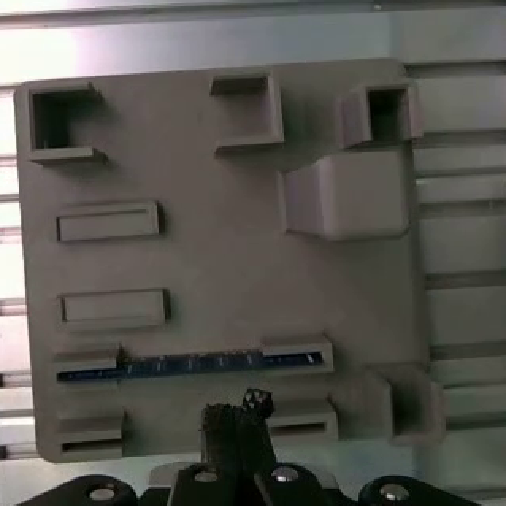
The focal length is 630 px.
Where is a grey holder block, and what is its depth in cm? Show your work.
Pixel: (346, 197)
Edges: (342, 154), (347, 239)
Apparent size = √((347 - 342)² + (239 - 154)²) = 85 px
Actual size ≈ 2.8 cm
Depth = focal length × actual size / apparent size = 630 × 2.8 / 85 = 20.8 cm
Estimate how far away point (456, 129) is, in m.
0.35
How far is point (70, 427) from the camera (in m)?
0.32
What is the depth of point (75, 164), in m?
0.34
